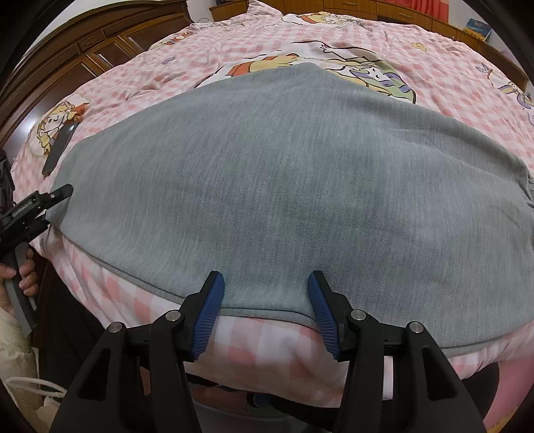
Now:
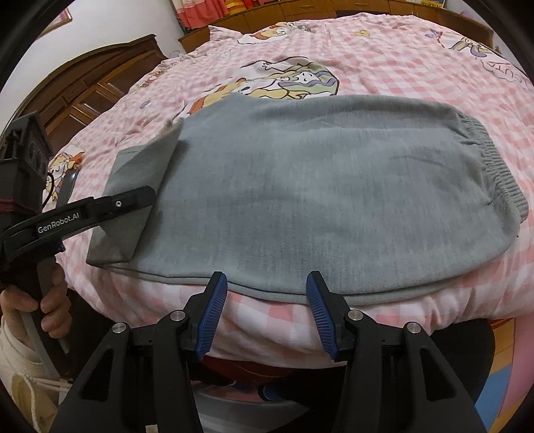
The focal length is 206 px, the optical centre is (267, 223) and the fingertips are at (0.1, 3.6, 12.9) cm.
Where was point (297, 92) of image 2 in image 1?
[377, 88]
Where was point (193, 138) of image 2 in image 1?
[252, 103]
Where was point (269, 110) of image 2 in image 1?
[365, 99]
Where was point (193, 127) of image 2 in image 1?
[249, 89]
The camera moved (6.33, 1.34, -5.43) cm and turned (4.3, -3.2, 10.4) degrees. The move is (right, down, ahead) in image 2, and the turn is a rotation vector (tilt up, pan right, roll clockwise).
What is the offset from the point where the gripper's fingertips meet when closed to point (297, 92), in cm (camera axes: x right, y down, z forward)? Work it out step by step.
Match in image 1: (377, 88)
Lens distortion: too large to triangulate
Estimated depth: about 22.8 cm
Right of the camera: about 4.0 cm
Down from the camera: about -17.2 cm
Offset = (right, down, depth) - fingertips = (4.0, -17.2, 22.8) - (0.1, 3.6, 12.9) = (3.9, -20.8, 9.9) cm
If I closed now, would that point be between the fingertips? no
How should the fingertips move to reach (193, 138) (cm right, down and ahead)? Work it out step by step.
Match in image 1: (252, 103)
Lens distortion: too large to triangulate
Estimated depth: about 20.7 cm
Right of the camera: about -8.3 cm
Down from the camera: about -9.7 cm
Offset = (right, down, depth) - fingertips = (-8.3, -9.7, 20.7) - (0.1, 3.6, 12.9) = (-8.4, -13.3, 7.8) cm
If I closed now, would that point be between the fingertips? no
